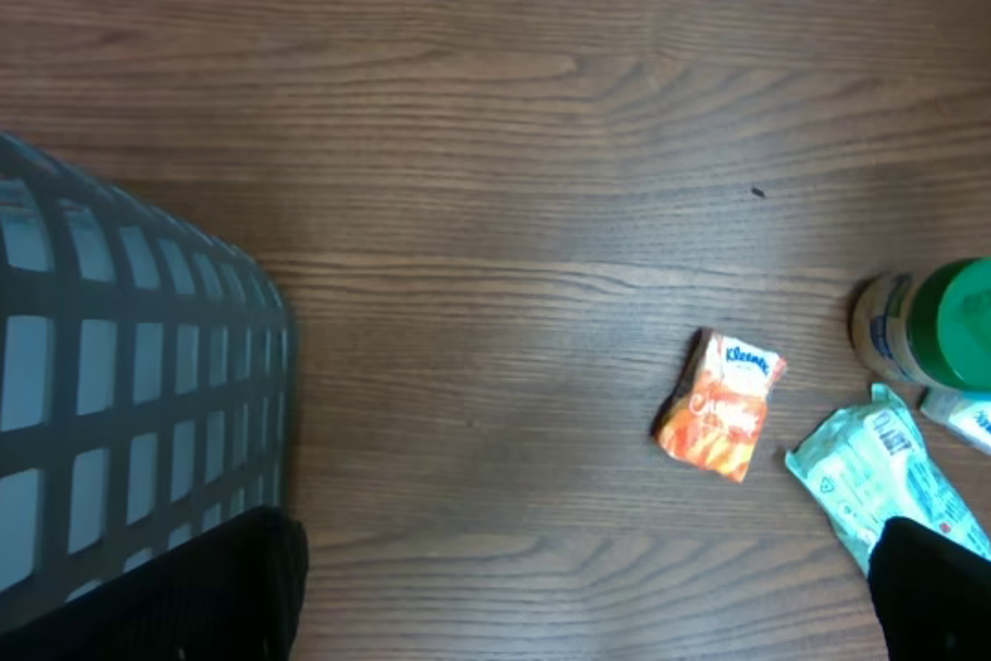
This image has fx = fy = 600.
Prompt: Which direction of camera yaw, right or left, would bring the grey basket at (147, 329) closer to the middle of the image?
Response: Left

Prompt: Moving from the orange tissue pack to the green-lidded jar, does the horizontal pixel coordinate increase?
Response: Yes

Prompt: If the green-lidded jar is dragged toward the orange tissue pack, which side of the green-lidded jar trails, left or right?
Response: Right

